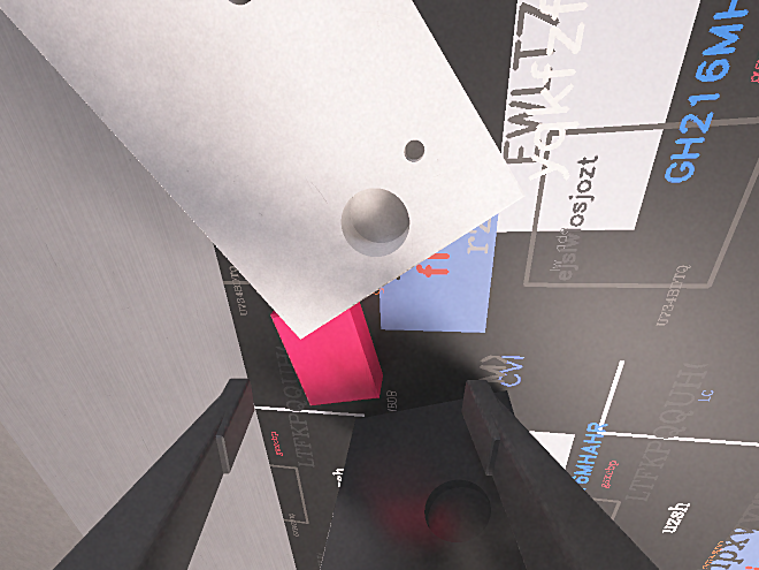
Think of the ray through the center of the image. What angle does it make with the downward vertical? 25°
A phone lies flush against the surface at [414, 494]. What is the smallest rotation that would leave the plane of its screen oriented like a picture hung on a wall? 0°
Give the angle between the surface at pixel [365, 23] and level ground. 0°
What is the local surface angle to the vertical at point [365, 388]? 89°
